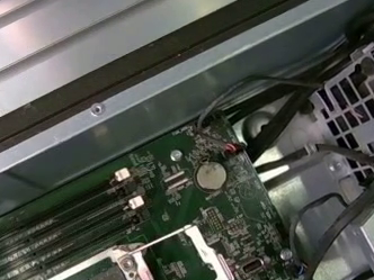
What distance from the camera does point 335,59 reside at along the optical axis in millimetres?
302

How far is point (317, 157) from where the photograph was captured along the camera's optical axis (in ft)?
1.112

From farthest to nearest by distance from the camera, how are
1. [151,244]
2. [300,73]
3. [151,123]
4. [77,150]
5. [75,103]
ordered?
[300,73]
[151,244]
[151,123]
[77,150]
[75,103]

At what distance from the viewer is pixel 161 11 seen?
1.124 ft

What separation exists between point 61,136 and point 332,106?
0.213m

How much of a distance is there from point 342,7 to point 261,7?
43 mm

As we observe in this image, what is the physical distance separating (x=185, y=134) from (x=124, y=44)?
82 millimetres

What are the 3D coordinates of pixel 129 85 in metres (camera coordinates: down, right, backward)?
(-0.020, -0.022, -0.166)

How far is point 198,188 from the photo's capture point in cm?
31.1

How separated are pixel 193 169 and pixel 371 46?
12.9 cm

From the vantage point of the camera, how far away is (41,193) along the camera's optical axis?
294mm

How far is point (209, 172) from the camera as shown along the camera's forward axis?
0.309 metres

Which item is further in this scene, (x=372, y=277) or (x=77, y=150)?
(x=372, y=277)

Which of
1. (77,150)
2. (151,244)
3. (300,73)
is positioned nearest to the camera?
(77,150)

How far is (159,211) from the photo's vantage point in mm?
306

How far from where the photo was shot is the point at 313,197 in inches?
13.10

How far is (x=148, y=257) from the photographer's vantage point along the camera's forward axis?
0.299 meters

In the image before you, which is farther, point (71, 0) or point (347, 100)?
point (71, 0)

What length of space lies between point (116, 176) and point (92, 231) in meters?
0.043

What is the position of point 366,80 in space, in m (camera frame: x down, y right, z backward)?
(-0.033, 0.101, -0.272)

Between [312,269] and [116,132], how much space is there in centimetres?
14.8

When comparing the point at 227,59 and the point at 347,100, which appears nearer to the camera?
the point at 227,59

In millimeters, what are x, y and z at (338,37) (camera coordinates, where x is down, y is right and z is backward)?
(-63, 94, -301)
